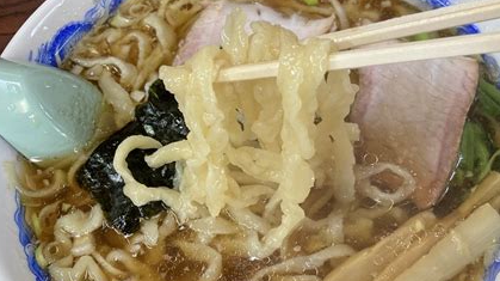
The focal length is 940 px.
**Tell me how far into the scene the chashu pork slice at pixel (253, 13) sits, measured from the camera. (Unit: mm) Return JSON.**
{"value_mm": 375}

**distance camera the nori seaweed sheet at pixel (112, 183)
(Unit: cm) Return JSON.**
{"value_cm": 33.6}

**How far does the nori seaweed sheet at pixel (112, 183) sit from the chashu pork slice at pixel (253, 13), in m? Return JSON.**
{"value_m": 0.092}

